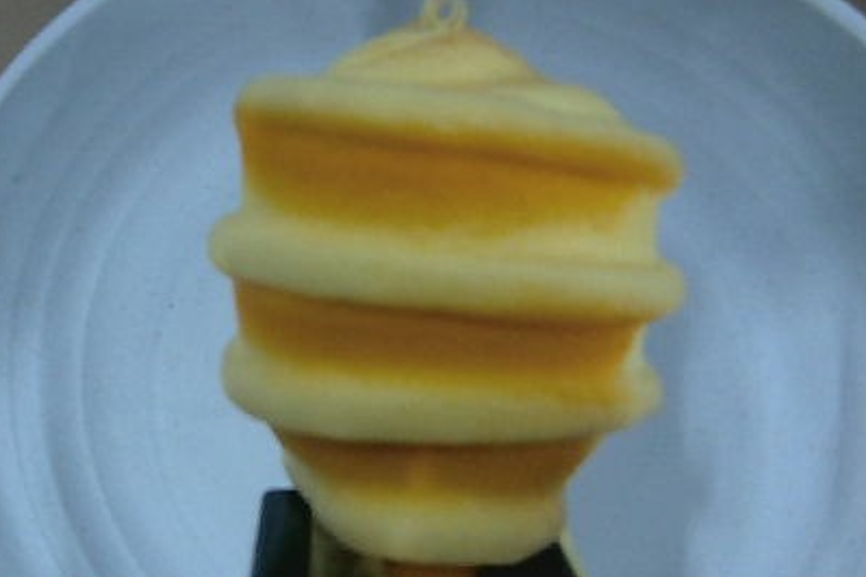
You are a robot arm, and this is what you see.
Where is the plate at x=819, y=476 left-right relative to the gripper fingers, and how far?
The left/right displacement of the plate at x=819, y=476 relative to the tool tip is 7.9 cm right.

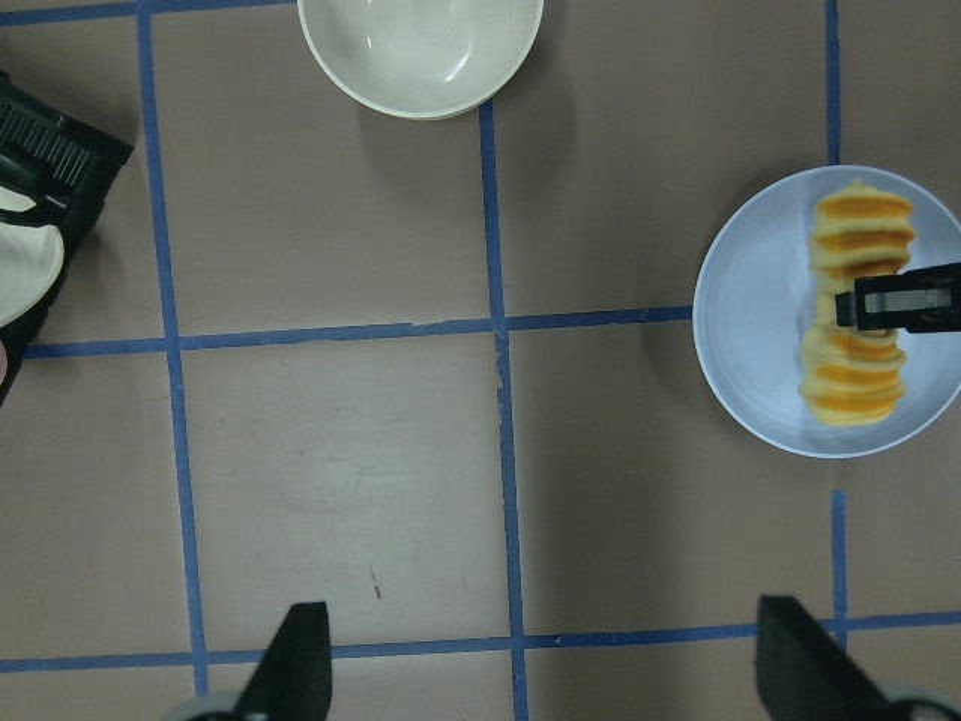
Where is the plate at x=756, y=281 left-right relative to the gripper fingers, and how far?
The left/right displacement of the plate at x=756, y=281 relative to the tool tip is 17.8 cm right.

